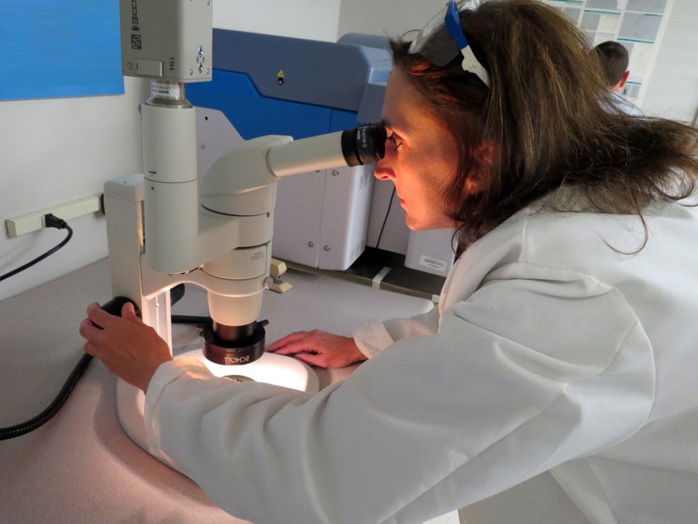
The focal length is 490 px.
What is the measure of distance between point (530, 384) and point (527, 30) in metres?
0.35

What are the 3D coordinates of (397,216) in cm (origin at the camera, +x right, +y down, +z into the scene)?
(11, -11, 113)

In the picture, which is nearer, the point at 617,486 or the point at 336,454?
the point at 336,454

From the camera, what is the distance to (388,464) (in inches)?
15.5

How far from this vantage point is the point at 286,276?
3.64 ft

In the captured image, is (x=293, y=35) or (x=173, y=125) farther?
(x=293, y=35)

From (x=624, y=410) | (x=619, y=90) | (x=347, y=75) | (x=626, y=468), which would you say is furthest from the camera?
(x=619, y=90)

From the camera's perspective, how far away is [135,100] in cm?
111

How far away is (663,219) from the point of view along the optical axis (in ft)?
1.73

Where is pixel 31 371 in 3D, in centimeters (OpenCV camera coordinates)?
(-46, 16, 70)

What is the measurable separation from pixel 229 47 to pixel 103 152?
37 cm

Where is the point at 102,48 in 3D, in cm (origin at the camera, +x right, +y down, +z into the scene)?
(-50, -43, 98)

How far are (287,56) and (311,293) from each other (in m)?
0.48

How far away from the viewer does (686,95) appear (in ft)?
7.20

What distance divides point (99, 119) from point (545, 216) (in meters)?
0.94

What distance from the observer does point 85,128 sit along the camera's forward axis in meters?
1.00

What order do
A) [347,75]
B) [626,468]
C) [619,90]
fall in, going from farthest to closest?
[619,90], [347,75], [626,468]

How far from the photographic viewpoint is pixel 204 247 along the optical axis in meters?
0.53

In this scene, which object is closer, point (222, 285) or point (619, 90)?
point (222, 285)

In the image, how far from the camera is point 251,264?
0.60 metres

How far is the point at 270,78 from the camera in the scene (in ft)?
3.10

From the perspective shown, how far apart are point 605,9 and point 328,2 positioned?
4.02 ft

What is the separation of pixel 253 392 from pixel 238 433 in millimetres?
51
